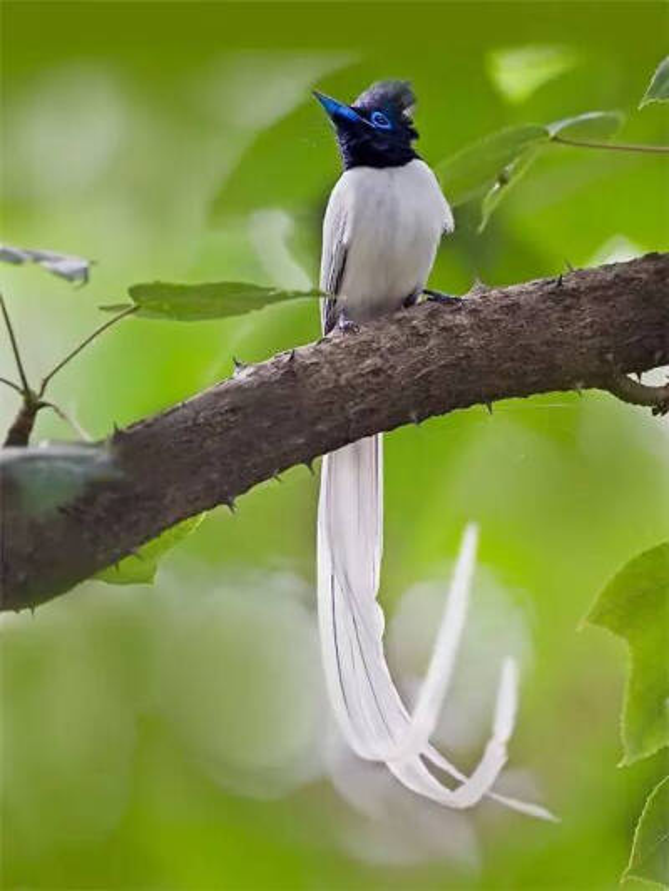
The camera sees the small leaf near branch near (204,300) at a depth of 79 centimetres.
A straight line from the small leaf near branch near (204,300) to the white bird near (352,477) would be 25 centimetres long.
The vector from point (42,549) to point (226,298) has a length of 13 centimetres.
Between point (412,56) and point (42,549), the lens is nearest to point (42,549).
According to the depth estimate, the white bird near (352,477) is 103 centimetres from the camera.
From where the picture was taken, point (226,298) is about 79 centimetres away.
